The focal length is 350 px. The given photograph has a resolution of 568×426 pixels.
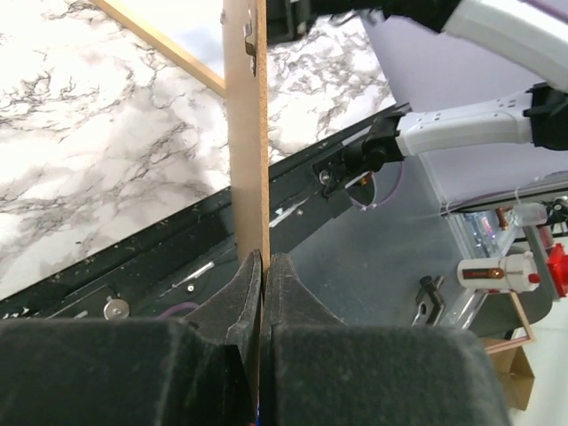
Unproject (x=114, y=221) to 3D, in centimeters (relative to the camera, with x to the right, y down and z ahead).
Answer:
(-22.5, 0.6, 45.4)

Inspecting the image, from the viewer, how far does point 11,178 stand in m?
0.395

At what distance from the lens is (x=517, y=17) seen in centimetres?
38.9

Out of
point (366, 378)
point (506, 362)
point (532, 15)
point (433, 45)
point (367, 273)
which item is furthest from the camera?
point (506, 362)

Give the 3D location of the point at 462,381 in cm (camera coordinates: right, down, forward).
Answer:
(1.5, 1.4, 3.0)

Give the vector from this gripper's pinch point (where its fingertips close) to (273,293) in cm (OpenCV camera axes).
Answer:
(0.3, 0.2, -5.4)

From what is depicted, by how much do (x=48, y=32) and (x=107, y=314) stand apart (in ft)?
1.204

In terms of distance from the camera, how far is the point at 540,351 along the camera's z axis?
2.409 metres

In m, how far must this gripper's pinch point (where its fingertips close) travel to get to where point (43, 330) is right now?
0.118

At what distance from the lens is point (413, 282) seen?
809 mm

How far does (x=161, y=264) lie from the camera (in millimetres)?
482

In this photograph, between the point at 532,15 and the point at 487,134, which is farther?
the point at 487,134

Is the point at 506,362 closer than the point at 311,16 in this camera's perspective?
No

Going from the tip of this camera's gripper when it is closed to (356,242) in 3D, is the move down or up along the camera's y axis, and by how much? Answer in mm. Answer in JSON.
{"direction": "down", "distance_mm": 34}

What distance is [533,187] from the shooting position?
766 millimetres

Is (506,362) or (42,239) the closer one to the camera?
(42,239)

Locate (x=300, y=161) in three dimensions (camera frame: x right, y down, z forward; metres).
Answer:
(0.027, -0.107, 0.663)

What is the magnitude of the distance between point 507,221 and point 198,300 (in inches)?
41.48

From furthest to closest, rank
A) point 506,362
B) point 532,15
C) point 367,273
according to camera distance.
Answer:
point 506,362 → point 367,273 → point 532,15

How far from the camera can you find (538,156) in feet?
2.482

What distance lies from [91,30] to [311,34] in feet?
1.428

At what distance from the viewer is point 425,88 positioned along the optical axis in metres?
0.860

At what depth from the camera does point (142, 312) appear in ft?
1.491

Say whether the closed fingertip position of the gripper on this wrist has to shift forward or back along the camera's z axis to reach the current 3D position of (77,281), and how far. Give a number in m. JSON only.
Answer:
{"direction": "forward", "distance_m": 0.272}

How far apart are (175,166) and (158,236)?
10.7 centimetres

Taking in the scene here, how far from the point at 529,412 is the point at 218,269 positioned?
101.13 inches

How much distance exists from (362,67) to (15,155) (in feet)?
2.345
